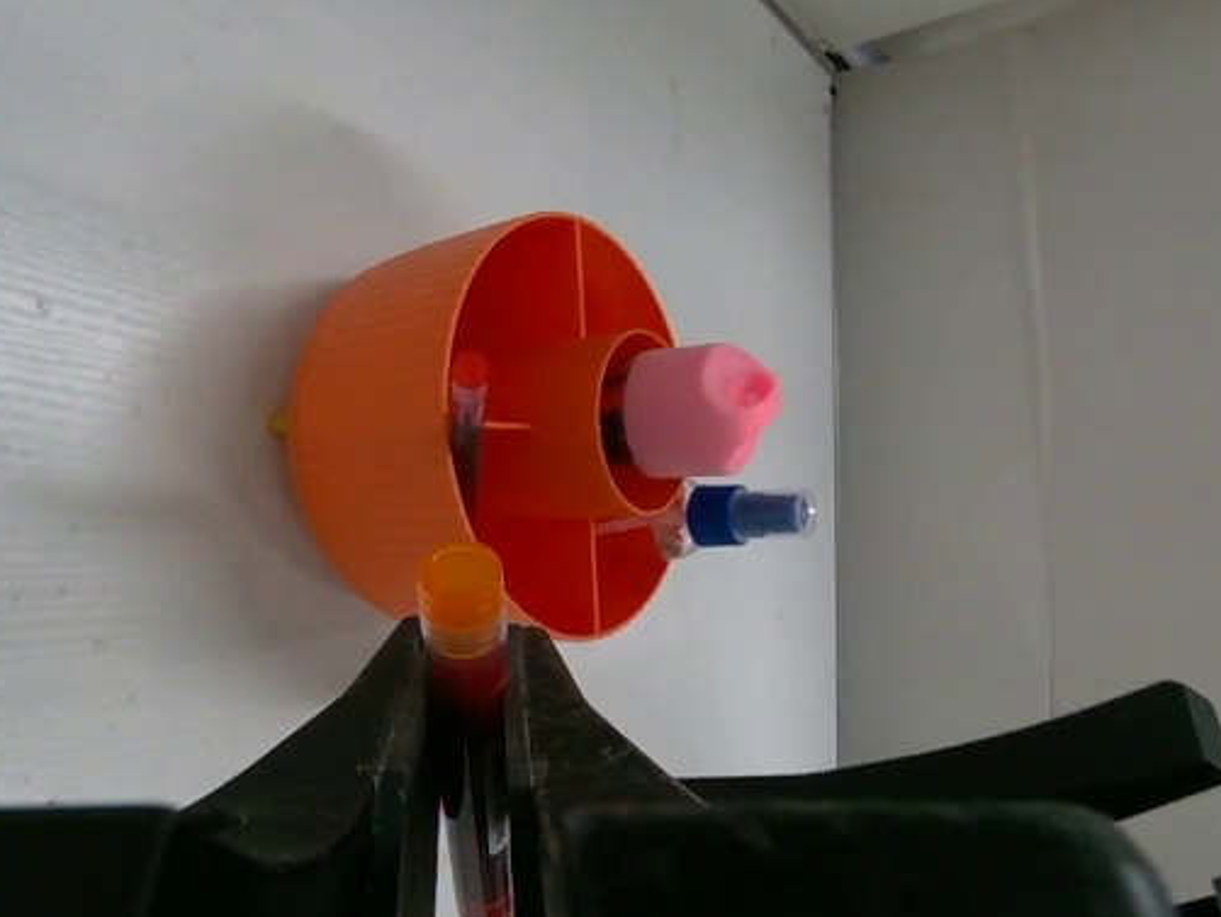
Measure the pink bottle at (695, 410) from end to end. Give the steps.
True span ≈ 5.1 cm
Opposite edges: (613, 414), (778, 407)
Apparent span = √((778 − 613)² + (414 − 407)²) = 165 px
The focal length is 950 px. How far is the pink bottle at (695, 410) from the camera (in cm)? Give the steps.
Depth = focal length × true span ÷ apparent span = 950 × 5.1 ÷ 165 = 29.4 cm
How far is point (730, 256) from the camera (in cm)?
63.7
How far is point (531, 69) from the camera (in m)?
0.467
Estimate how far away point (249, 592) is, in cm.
33.4
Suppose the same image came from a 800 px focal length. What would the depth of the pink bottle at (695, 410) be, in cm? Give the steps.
Depth = focal length × true span ÷ apparent span = 800 × 5.1 ÷ 165 = 24.7 cm
